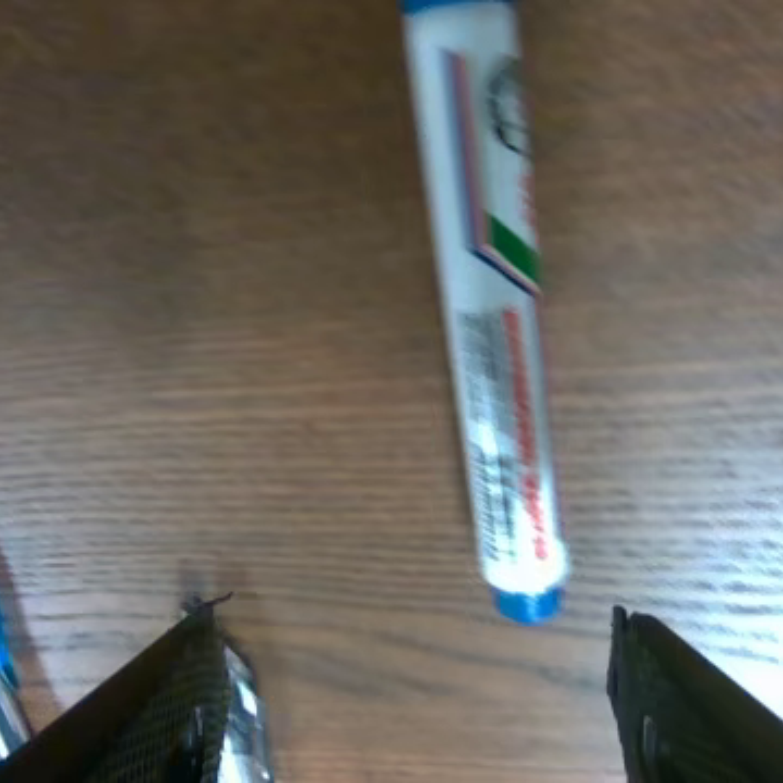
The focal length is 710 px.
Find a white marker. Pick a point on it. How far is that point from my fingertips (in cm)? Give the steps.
Where the fingertips would meet: pixel (422, 648), depth ≈ 9.5 cm
White marker: pixel (462, 31), depth ≈ 9.7 cm
Forward = object depth - fingertip depth = 9.7 - 9.5 = 0.2 cm
Right of the fingertips ≈ 0.5 cm
Down from the fingertips ≈ -8.4 cm
Straight-line distance = sqrt(forward^2 + right^2 + down^2) = sqrt(0.2^2 + 0.5^2 + (-8.4)^2) = 8.4 cm
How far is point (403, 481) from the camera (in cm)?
13.8
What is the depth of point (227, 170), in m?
0.12
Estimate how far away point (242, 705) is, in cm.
15.7
